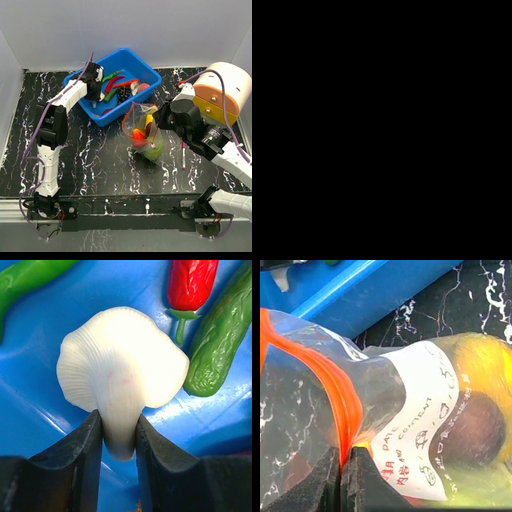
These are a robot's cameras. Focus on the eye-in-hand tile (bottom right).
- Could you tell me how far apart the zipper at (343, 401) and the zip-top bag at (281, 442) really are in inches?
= 3.0
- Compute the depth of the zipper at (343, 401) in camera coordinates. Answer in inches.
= 5.6
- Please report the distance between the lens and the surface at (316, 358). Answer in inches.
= 6.5
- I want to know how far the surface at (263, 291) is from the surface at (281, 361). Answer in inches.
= 15.0
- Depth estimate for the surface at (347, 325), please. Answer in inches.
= 16.5
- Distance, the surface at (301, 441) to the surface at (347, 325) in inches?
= 9.6
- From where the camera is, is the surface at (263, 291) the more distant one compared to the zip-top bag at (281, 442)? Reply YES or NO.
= YES
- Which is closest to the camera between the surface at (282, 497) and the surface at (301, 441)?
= surface at (282, 497)
